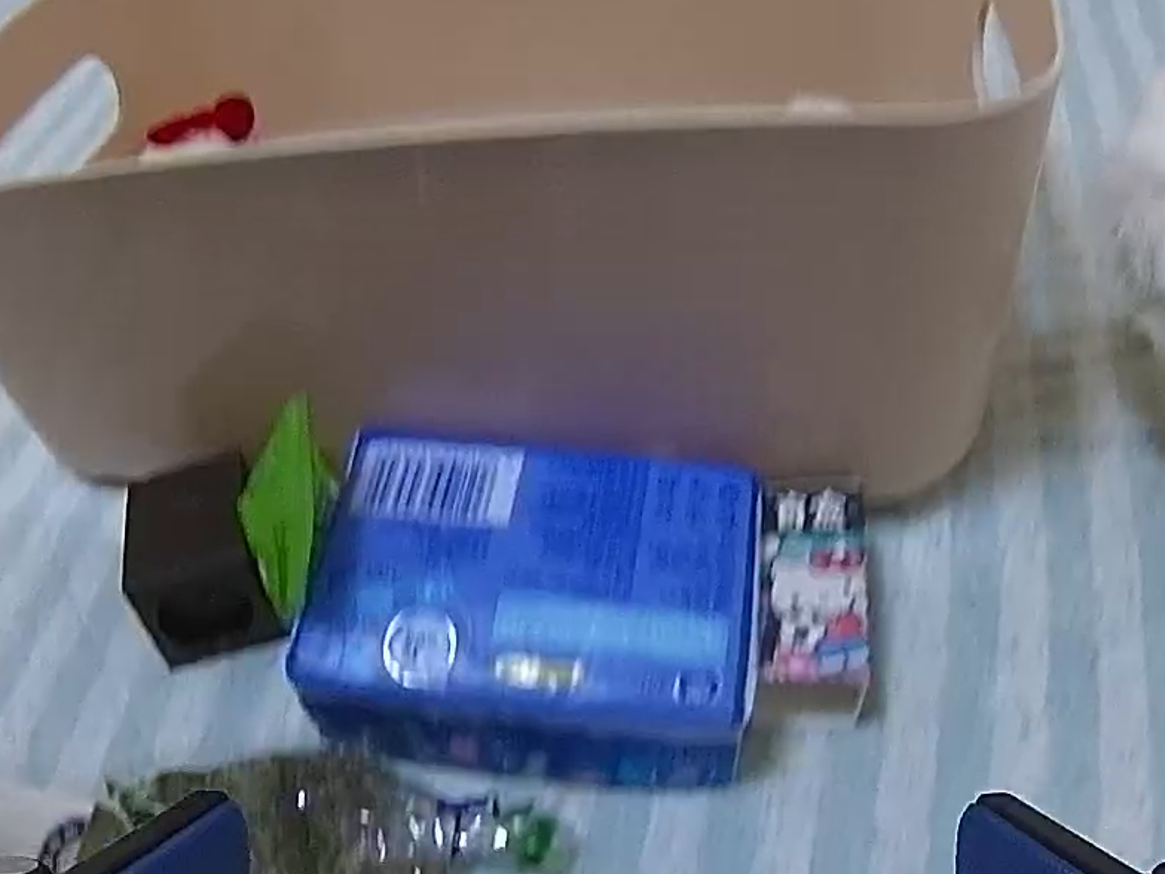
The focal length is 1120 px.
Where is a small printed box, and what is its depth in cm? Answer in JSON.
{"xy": [815, 598], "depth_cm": 23.8}
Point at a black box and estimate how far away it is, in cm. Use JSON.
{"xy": [195, 568], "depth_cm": 24.8}
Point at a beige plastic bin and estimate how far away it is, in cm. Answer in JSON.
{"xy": [477, 248], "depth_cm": 21.1}
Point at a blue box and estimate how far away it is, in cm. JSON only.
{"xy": [537, 620], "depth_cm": 22.7}
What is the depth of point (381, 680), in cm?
22.2
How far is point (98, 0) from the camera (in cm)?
32.4
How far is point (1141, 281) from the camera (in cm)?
23.5
